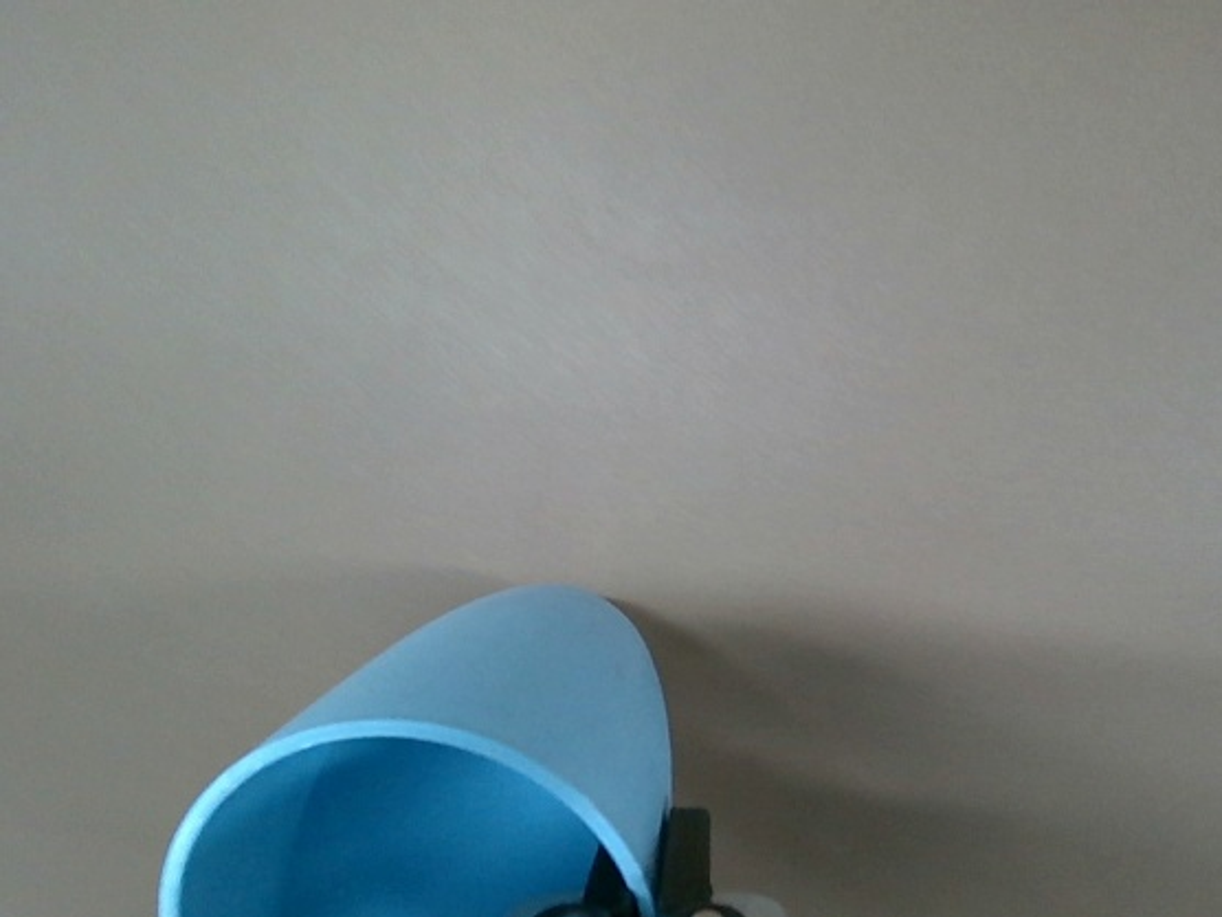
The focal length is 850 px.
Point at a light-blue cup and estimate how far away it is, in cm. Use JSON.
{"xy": [451, 790], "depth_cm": 20.8}
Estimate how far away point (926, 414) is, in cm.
25.1
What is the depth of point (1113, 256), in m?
0.25
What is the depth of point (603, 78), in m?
0.24
